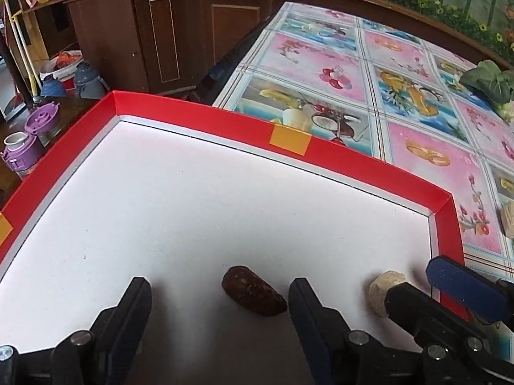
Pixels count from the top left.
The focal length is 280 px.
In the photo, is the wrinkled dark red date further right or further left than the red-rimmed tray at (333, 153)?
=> Left.
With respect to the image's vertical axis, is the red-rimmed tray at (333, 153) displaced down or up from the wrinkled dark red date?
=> Up.
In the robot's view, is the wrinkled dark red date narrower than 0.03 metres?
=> Yes.
